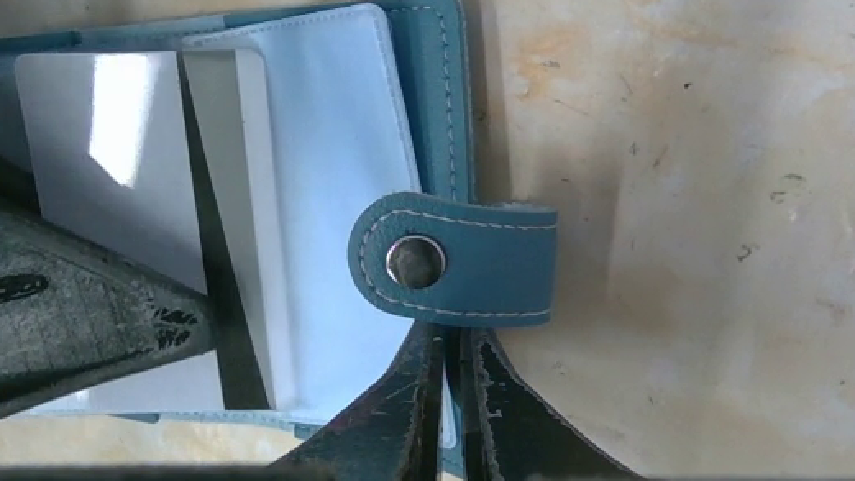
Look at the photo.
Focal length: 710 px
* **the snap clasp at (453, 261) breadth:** 0.021 m
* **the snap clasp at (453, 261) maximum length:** 0.035 m
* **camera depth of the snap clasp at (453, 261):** 0.117 m
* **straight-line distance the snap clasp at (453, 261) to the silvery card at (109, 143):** 0.094 m
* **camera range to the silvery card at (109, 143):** 0.160 m
